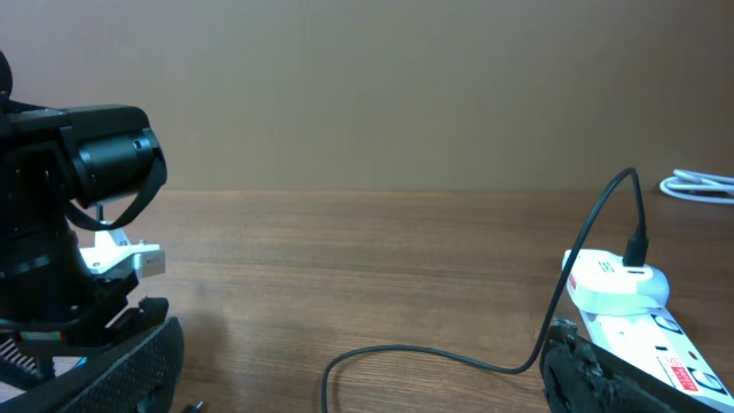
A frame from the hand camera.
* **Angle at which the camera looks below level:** 26°
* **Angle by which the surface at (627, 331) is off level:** 8°
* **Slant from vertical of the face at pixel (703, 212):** 90°
